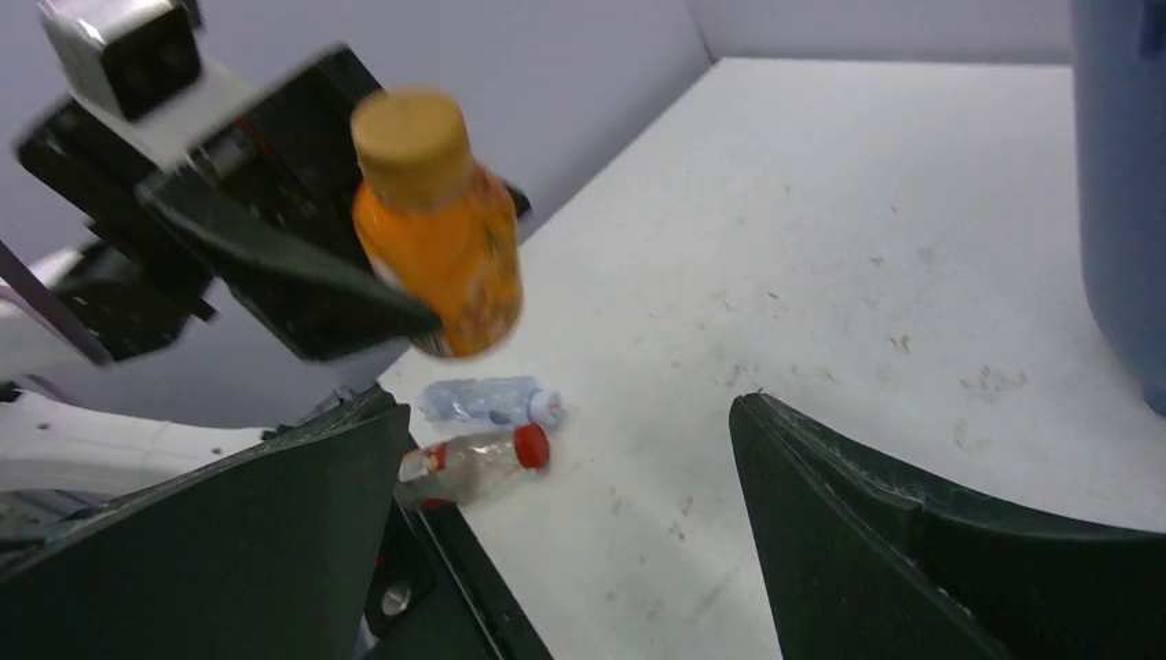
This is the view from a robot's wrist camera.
Which is physically smaller: the gold cap located at (x=410, y=138), or the orange bottle located at (x=435, y=220)?
(a) the gold cap (b) the orange bottle
a
Does the white cap located at (x=547, y=411) need to move down or up in the image so that it reaches the gold cap located at (x=410, y=138)?
(a) up (b) down
a
To be placed on the orange bottle located at (x=435, y=220), does the white cap located at (x=547, y=411) have to go down or up in the frame?
(a) up (b) down
a
The gold cap located at (x=410, y=138) is fixed in place. Closer to the camera or farther from it: which way does the white cap located at (x=547, y=411) have to go to reach it?
(a) closer (b) farther
a
Suppose the white cap located at (x=547, y=411) doesn't move. Would the orange bottle located at (x=435, y=220) have to travel farther from the camera or closer to the camera to reach it?
(a) closer (b) farther
b
